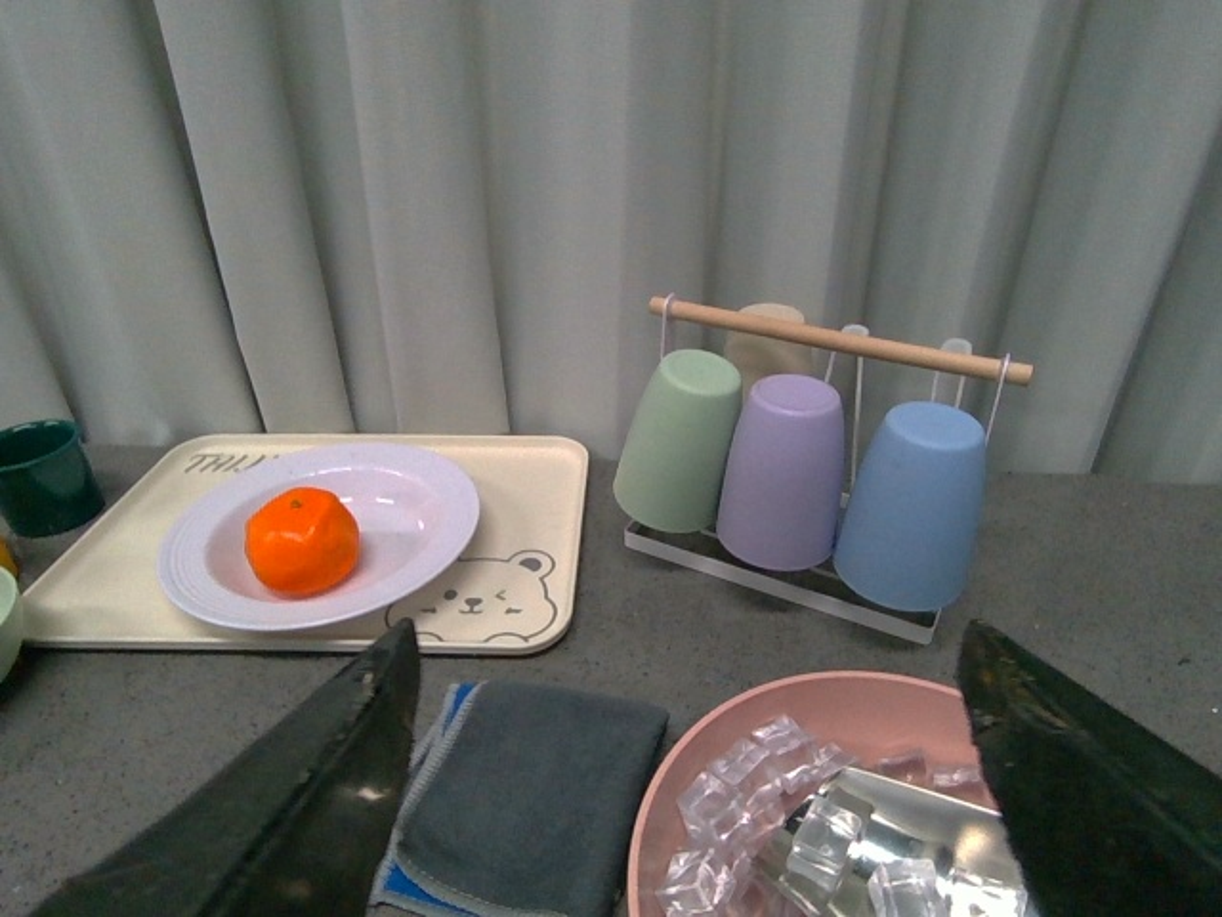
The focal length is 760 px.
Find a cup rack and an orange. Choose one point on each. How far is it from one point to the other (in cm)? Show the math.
Cup rack: pixel (816, 587), depth ≈ 52.1 cm
Orange: pixel (302, 535), depth ≈ 50.4 cm
Offset in the image plane ≈ 34.7 cm
Depth offset = 52.1 − 50.4 = 1.7 cm
Distance = √(offset in the image plane² + depth offset²) = √(34.7² + 1.7²) = 34.7 cm
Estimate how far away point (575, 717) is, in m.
0.422
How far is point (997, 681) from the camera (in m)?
0.090
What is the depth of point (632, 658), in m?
0.488
